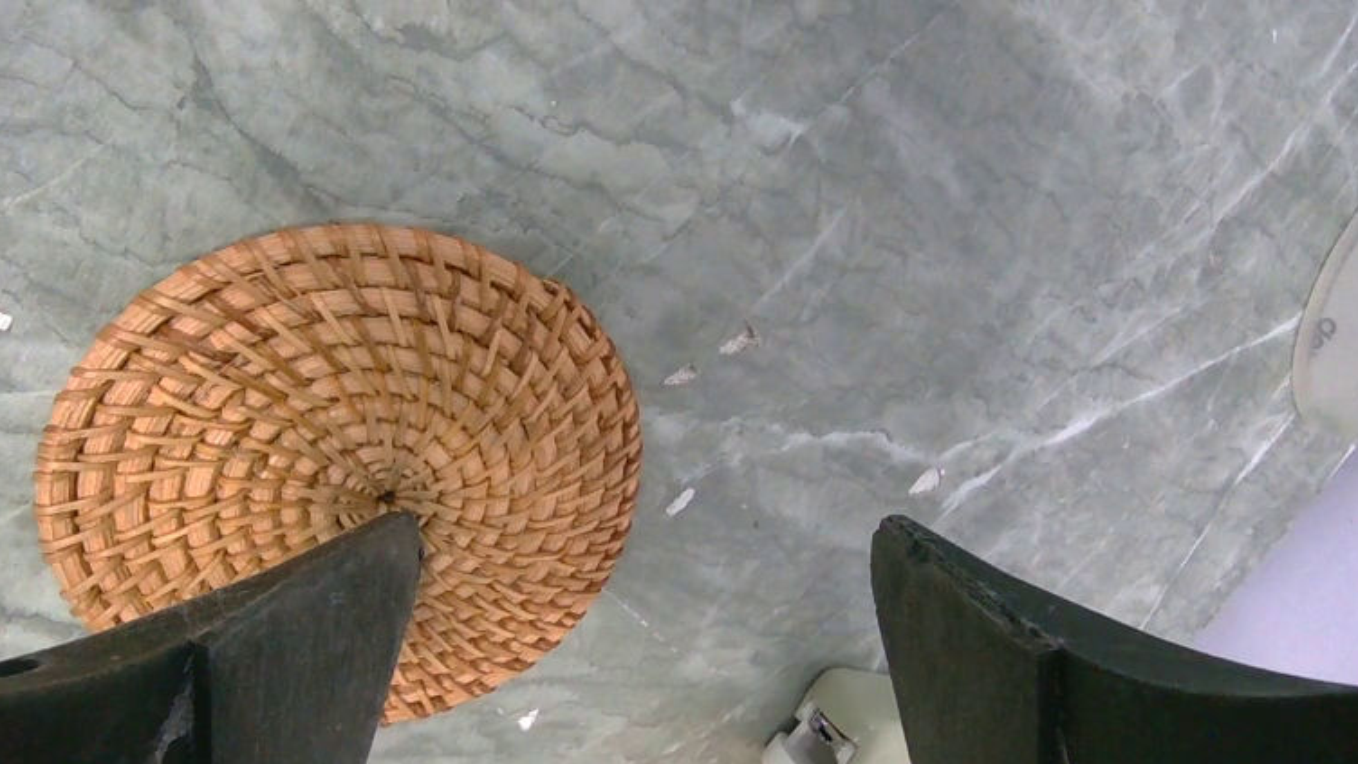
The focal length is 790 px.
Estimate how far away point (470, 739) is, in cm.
18.8
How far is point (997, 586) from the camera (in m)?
0.101
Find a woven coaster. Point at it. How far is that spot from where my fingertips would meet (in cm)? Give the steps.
Where the fingertips would meet: pixel (643, 528), depth ≈ 14.9 cm
Woven coaster: pixel (347, 374), depth ≈ 13.8 cm
Ahead = object depth - fingertip depth = 13.8 - 14.9 = -1.1 cm
Right of the fingertips ≈ -5.2 cm
Down from the fingertips ≈ -2.8 cm
Total distance = sqrt(ahead^2 + right^2 + down^2) = sqrt((-1.1)^2 + (-5.2)^2 + (-2.8)^2) = 6.0 cm
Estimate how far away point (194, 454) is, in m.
0.134
